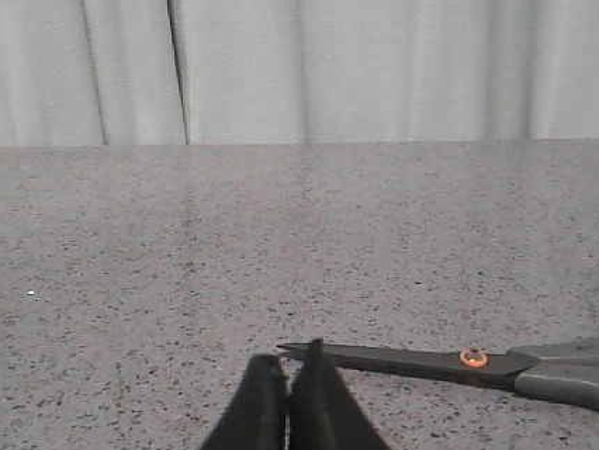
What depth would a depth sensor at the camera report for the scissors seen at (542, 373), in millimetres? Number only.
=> 274
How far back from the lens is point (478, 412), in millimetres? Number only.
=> 268
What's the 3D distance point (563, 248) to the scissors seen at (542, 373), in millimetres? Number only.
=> 151
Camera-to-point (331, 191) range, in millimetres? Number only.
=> 495
